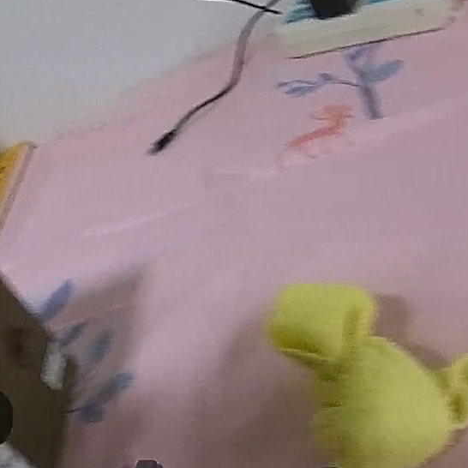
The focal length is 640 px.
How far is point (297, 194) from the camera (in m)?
0.403
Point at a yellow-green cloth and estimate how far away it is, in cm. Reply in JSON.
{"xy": [386, 414], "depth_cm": 23.2}
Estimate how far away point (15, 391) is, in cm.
32.3
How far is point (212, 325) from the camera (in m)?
0.356
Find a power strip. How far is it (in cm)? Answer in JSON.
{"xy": [405, 0], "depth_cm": 46.9}
